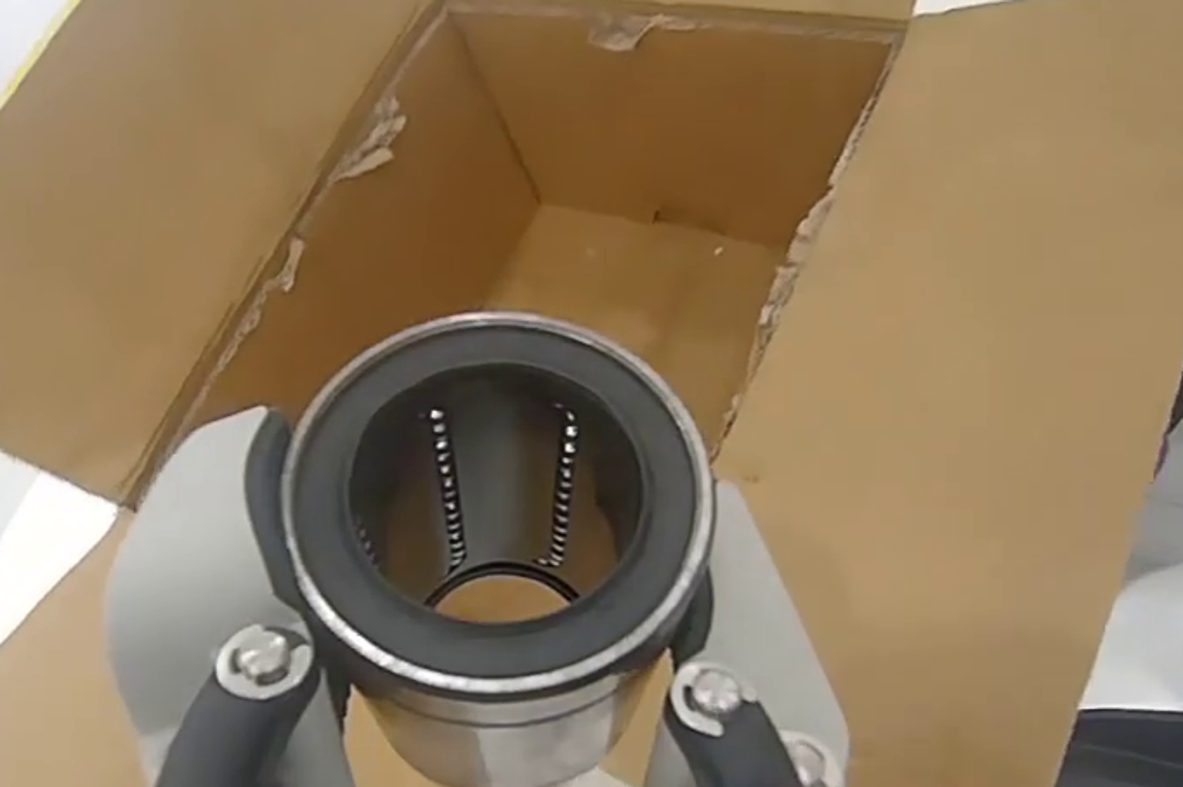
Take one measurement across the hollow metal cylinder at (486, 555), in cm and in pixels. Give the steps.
Actual size: about 5.2 cm
Opposite edges: (338, 654), (692, 419)
Apparent size = sqrt((692 - 338)^2 + (654 - 419)^2) = 425 px
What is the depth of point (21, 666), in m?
0.318
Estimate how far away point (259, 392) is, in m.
0.398
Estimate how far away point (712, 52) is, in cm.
36.4
